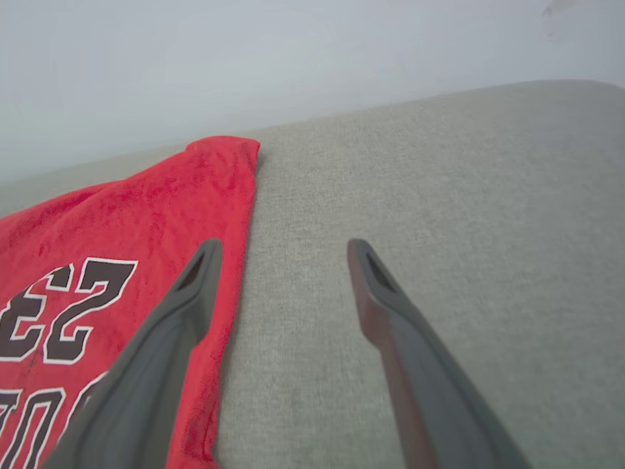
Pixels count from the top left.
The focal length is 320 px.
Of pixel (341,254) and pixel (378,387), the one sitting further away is pixel (341,254).
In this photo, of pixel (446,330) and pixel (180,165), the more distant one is pixel (180,165).
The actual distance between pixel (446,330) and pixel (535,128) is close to 0.22m.
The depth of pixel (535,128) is 0.29m.
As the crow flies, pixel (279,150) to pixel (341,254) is 0.15m.
